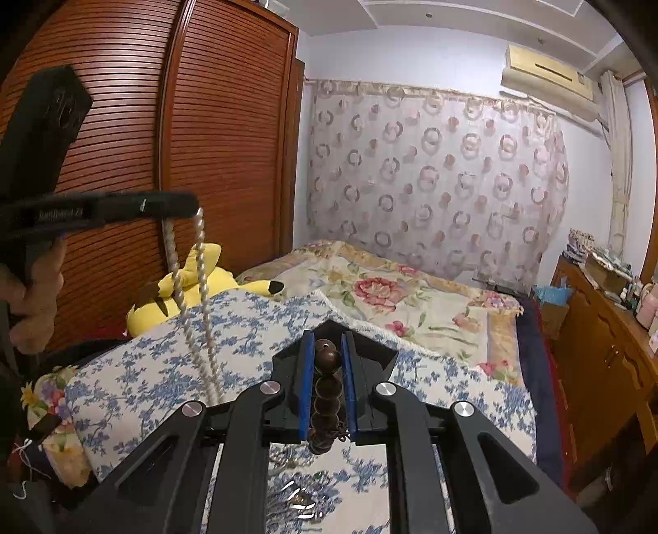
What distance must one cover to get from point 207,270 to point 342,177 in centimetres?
174.0

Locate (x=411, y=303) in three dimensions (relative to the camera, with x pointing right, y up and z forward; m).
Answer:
(0.388, -0.122, 1.130)

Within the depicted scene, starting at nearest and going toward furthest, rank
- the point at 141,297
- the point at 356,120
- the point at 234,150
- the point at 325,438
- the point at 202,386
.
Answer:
the point at 325,438 → the point at 202,386 → the point at 141,297 → the point at 234,150 → the point at 356,120

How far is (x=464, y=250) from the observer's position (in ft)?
6.172

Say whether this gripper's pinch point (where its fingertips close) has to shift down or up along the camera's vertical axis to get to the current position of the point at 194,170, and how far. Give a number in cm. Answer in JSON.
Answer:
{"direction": "up", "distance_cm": 46.1}

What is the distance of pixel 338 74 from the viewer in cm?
177.9

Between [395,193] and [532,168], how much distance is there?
1218 mm

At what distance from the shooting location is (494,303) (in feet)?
3.695

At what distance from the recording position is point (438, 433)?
0.063m

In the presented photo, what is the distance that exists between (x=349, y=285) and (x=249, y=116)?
969 mm

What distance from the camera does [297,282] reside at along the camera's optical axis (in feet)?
3.780

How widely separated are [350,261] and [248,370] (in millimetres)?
1145

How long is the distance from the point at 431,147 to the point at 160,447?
7.140ft

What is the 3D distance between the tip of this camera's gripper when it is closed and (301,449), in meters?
0.212

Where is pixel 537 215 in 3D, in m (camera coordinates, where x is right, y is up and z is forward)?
(1.646, 0.491, 1.438)

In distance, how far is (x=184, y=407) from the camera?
0.063 m

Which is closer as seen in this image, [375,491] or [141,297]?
[375,491]

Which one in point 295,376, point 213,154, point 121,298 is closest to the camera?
point 295,376

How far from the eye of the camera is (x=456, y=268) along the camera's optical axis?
197.4 centimetres

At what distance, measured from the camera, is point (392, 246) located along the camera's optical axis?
2176 mm

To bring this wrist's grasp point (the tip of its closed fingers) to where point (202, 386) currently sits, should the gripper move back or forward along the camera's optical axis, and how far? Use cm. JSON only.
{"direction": "forward", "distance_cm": 18.7}

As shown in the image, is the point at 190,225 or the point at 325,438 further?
the point at 190,225

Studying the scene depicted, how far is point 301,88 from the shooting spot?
6.235ft

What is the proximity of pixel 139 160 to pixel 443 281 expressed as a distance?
156.0cm

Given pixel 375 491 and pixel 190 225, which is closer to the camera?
pixel 375 491

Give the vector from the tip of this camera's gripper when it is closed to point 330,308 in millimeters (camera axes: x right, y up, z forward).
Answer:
(9, -79, 813)

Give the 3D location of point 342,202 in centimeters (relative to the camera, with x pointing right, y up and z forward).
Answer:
(13.6, 68.6, 224.1)
